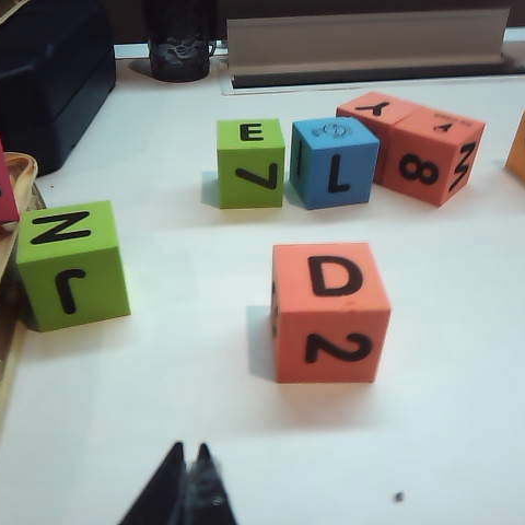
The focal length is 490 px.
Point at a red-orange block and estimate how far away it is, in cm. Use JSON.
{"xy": [329, 317], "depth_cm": 22.3}
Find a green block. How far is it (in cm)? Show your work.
Pixel: (248, 144)
Edges: (251, 119), (251, 207)
Size in pixels = 207 - 119 = 88 px
Real size ≈ 6.8 cm
Depth = focal length * real size / size in pixels = 490 * 6.8 / 88 = 37.9 cm
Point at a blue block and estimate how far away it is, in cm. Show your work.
Pixel: (334, 148)
Edges: (334, 117), (334, 205)
Size in pixels = 205 - 117 = 88 px
Real size ≈ 6.8 cm
Depth = focal length * real size / size in pixels = 490 * 6.8 / 88 = 37.9 cm
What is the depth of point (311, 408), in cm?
24.0
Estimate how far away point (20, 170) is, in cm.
34.4
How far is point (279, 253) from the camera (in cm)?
25.3
